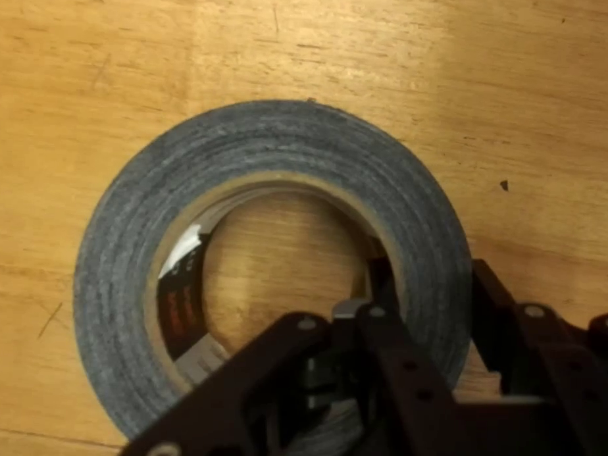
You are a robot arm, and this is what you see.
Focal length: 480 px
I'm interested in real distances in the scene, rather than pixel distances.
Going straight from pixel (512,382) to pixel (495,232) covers 3.9 inches.
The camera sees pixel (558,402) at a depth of 3.3 inches.
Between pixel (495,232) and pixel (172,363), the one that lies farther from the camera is pixel (495,232).
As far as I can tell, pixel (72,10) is 8.5 inches from the camera.
